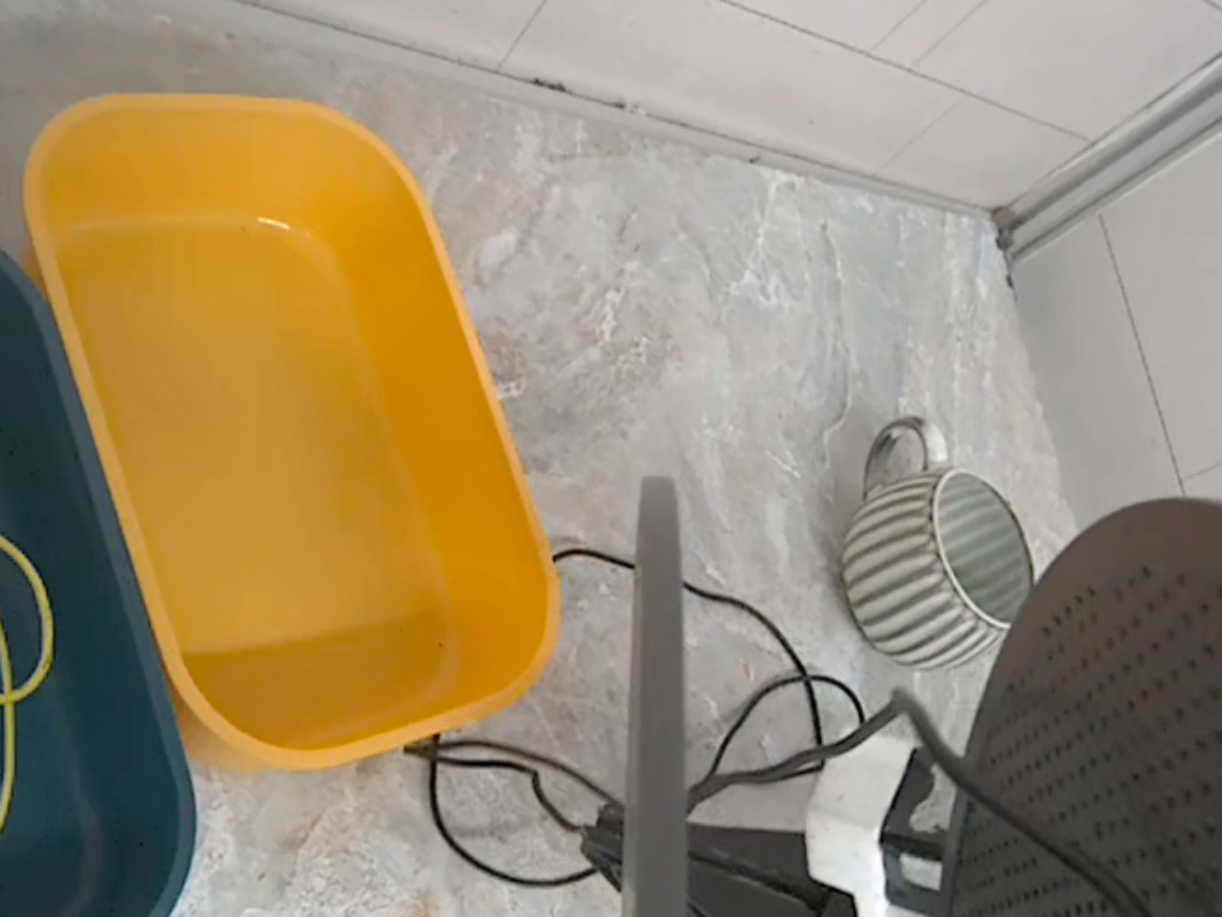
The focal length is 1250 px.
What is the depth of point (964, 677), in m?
0.748
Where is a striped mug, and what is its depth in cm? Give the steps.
Pixel: (930, 571)
Opposite edges: (857, 623), (988, 485)
Size in the image = sqrt((988 - 857)^2 + (623 - 485)^2) = 190 px
Actual size: about 10.5 cm
Distance from the camera = focal length * actual size / size in the image = 1250 * 10.5 / 190 = 69.1 cm
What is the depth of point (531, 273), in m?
0.640
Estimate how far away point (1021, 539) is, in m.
0.699
